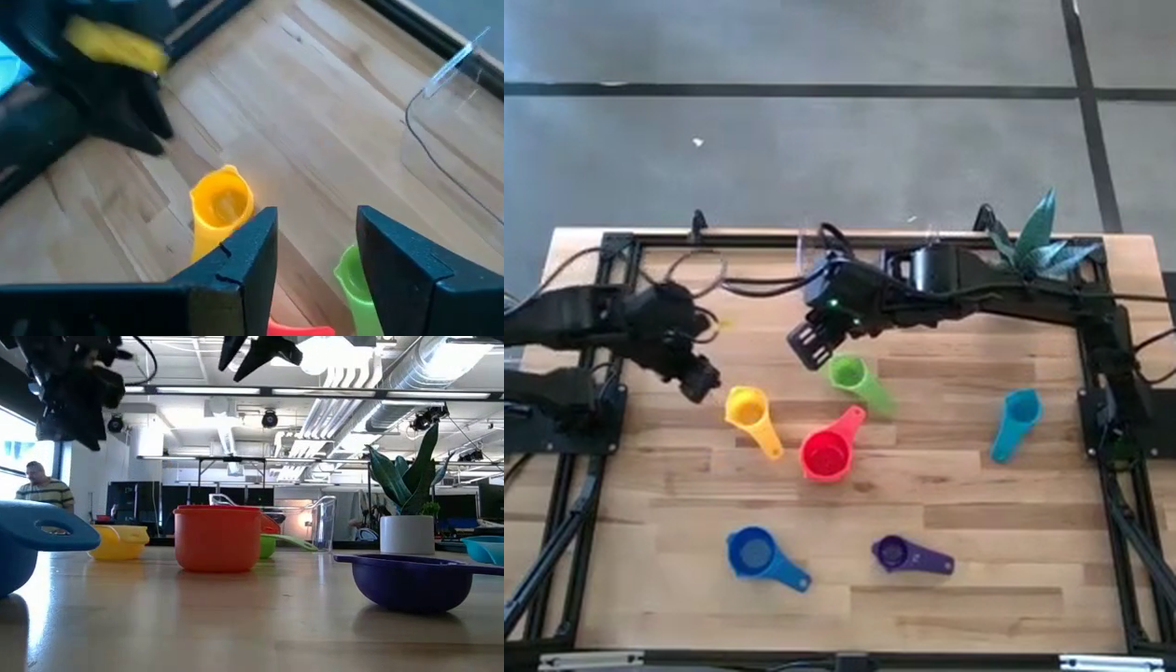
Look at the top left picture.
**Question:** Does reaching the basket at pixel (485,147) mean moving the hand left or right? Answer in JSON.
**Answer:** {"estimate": "right"}

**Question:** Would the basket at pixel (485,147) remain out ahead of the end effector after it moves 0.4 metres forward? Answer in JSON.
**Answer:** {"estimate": false}

